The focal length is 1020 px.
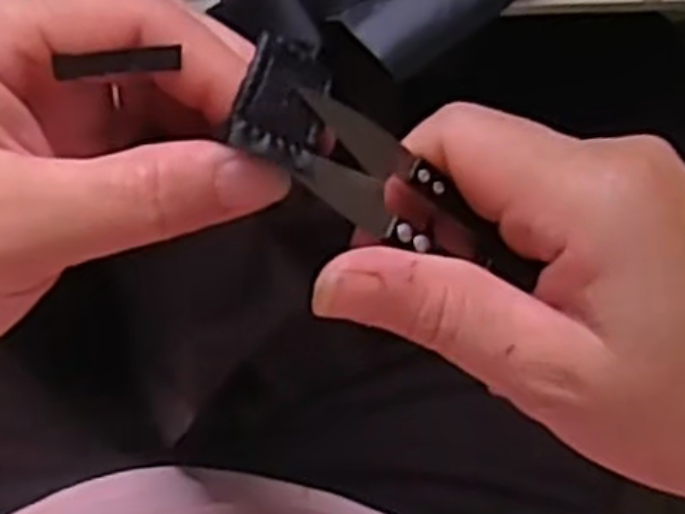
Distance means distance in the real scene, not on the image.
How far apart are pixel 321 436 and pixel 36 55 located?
1.172 feet

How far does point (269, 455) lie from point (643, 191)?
362mm

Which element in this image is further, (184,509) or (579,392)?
(184,509)

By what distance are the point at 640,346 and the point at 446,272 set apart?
0.043 meters

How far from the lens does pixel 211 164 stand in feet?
0.717

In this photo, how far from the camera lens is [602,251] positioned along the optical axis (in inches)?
8.39

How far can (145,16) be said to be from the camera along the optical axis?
0.214 meters

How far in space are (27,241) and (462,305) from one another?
0.093 metres

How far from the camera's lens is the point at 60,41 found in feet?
0.697

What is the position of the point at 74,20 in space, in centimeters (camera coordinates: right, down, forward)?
(-5.6, -5.0, 21.2)

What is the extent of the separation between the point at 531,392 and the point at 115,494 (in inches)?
10.11

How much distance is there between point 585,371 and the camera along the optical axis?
0.717 ft

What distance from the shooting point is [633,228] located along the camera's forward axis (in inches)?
8.31

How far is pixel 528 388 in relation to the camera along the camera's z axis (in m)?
0.224

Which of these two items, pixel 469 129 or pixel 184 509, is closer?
pixel 469 129

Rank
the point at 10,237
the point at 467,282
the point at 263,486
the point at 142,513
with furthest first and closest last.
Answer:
the point at 263,486 > the point at 142,513 > the point at 467,282 > the point at 10,237

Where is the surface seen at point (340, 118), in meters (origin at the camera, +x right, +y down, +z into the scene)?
(0.000, -0.031, 0.227)

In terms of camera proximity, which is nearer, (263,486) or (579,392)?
(579,392)

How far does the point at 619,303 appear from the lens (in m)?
0.213

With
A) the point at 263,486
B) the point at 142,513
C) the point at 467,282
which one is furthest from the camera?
the point at 263,486

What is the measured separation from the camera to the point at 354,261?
22.2cm

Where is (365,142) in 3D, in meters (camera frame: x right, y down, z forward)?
(0.005, -0.026, 0.231)

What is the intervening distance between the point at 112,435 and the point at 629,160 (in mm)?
377
